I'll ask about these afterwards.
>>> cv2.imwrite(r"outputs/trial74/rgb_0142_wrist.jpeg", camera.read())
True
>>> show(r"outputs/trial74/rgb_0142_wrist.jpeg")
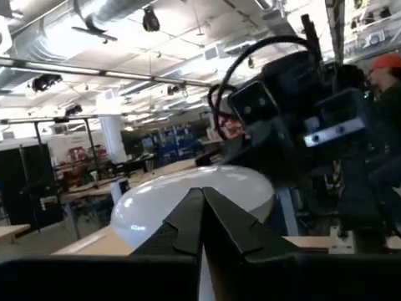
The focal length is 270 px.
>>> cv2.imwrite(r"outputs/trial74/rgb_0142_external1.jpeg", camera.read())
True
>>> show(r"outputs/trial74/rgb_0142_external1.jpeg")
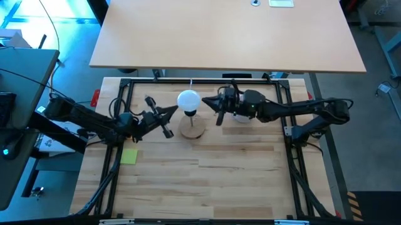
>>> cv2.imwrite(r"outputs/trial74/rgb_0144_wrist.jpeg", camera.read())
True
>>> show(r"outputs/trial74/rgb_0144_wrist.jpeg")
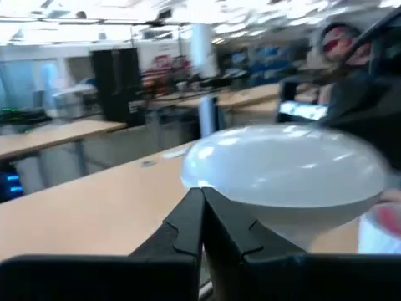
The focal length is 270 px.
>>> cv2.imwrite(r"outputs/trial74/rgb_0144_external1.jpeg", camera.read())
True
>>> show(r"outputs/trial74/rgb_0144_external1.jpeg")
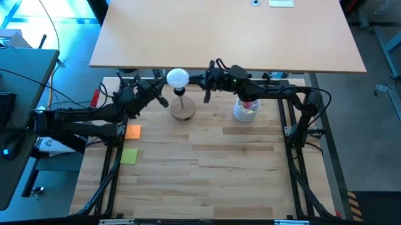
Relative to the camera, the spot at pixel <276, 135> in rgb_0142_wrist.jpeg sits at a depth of 0.2 meters.
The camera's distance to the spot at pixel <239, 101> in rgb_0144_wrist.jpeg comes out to 2.5 meters.
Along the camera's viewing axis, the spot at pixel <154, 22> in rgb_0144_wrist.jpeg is 5.0 meters out.
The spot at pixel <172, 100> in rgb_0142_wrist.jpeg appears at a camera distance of 5.7 meters.
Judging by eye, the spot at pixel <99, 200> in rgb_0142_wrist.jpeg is 3.2 meters from the camera.
